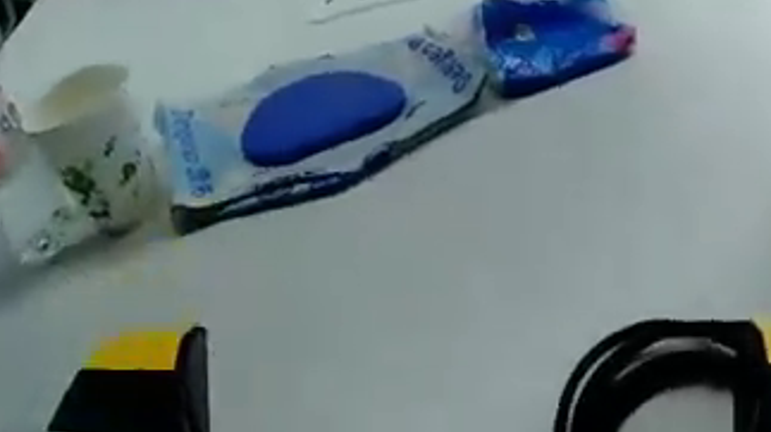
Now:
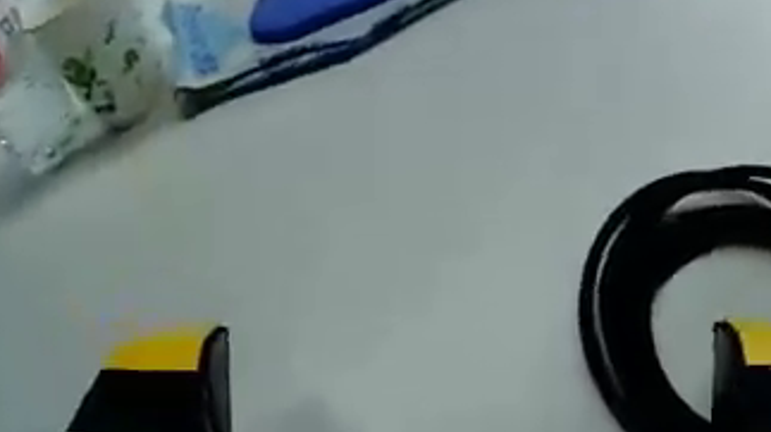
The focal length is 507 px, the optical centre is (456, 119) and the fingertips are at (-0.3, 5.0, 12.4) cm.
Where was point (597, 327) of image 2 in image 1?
out of view
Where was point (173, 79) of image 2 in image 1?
[169, 194]
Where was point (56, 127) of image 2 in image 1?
[49, 221]
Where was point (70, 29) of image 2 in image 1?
[71, 139]
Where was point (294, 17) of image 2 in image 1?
[287, 142]
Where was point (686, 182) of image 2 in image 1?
[653, 330]
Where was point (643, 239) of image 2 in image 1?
[612, 380]
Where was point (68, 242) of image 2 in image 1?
[67, 343]
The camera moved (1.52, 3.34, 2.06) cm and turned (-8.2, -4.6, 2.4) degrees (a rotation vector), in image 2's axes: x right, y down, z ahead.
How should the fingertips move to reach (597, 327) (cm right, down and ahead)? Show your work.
Same point in image 1: out of view, so can't triangulate
Estimated depth ~ 13.7 cm
Right of the camera ~ 4.2 cm
Down from the camera ~ 6.1 cm
Offset = (right, down, depth) - fingertips = (4.2, 6.1, 13.7) - (-0.3, 5.0, 12.4) = (4.5, 1.1, 1.3) cm
If I closed now, would that point be between the fingertips? maybe
